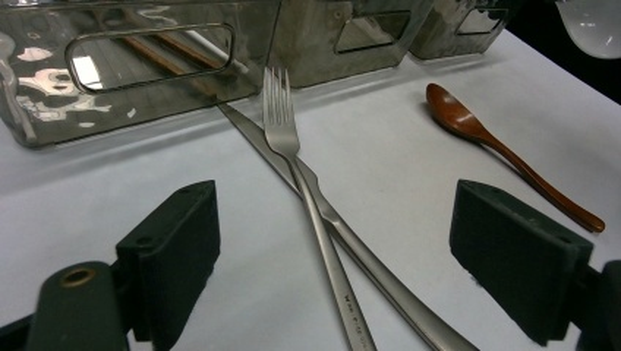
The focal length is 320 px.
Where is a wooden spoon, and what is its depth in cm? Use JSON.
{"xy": [453, 117], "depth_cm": 28.1}
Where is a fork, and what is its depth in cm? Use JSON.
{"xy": [279, 122], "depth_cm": 22.8}
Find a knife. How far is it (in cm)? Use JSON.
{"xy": [441, 337], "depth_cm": 16.5}
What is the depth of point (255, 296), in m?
0.154
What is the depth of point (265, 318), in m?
0.149
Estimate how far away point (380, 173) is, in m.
0.231
